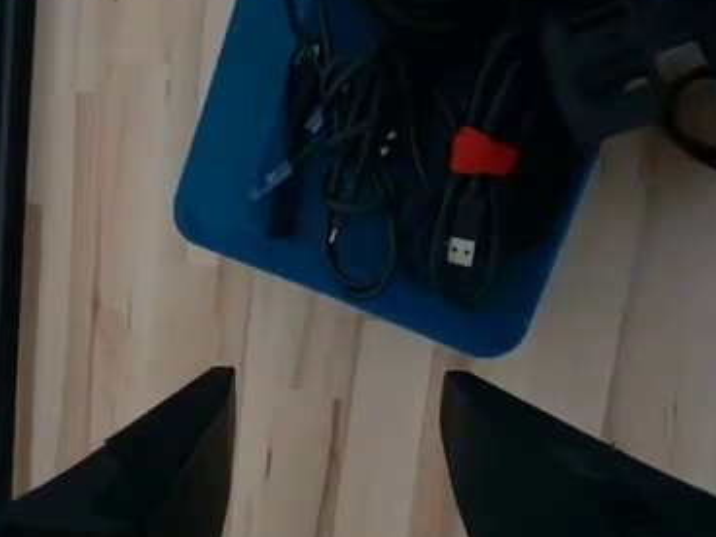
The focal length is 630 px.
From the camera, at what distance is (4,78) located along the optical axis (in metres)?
0.412

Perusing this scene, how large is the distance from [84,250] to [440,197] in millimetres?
254

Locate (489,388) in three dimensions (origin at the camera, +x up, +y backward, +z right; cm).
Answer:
(-1.9, -10.0, 2.0)

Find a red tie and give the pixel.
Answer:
(487, 150)

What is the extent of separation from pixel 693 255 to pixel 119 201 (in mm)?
338

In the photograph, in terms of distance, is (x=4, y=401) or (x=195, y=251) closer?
(x=195, y=251)

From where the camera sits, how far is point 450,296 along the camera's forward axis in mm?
307

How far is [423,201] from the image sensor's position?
0.318 metres

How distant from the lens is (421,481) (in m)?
0.371

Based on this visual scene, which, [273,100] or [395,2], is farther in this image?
[273,100]

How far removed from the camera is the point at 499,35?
296 millimetres

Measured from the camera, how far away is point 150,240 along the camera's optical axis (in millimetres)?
406

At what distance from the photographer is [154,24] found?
39.8 cm

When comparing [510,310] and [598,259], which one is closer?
[510,310]

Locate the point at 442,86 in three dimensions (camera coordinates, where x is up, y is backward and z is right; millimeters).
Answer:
(88, -317, 40)

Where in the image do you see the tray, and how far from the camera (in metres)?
(230, 213), 0.352 metres

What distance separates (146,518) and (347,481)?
0.343 meters

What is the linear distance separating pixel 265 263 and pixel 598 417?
196mm

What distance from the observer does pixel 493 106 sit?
28.8cm
